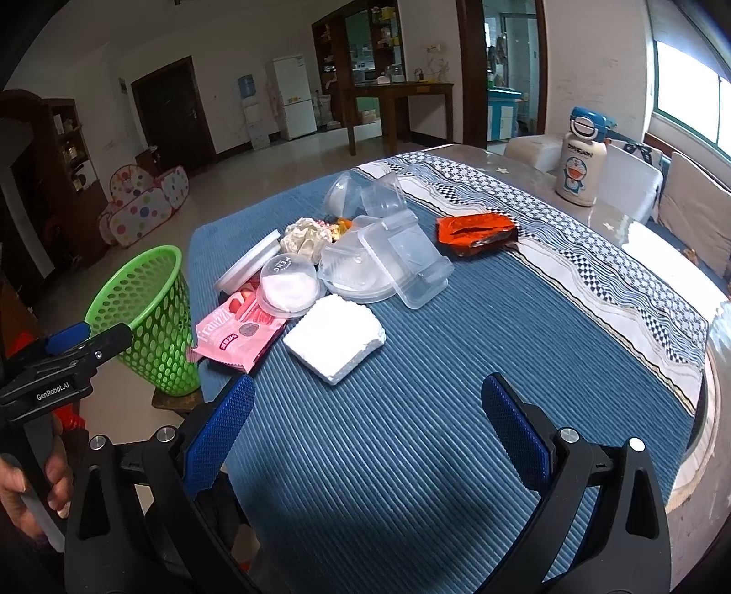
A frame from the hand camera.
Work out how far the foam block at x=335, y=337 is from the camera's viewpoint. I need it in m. 0.208
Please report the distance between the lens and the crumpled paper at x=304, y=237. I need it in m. 0.278
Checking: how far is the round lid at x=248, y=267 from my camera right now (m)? 0.258
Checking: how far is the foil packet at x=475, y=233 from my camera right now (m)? 0.282
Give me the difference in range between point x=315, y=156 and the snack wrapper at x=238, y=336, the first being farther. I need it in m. 2.731
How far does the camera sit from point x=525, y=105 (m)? 2.922
